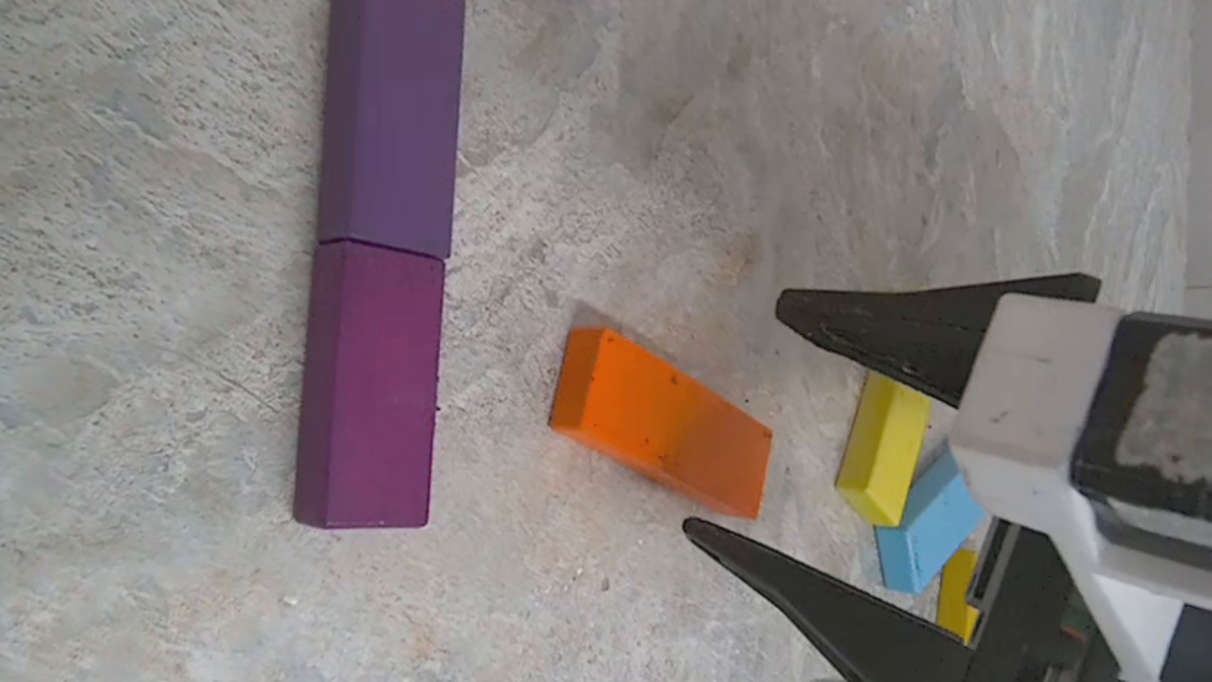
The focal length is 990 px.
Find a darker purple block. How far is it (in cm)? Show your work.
Pixel: (391, 16)
Endpoints: (327, 101), (458, 109)
Apparent size = √((458 - 327)² + (109 - 101)²) = 131 px
True size ≈ 3.0 cm
Distance from the camera = focal length × true size / apparent size = 990 × 3.0 / 131 = 22.7 cm
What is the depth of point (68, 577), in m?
0.19
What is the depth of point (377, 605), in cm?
23.3
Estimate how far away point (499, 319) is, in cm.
25.9
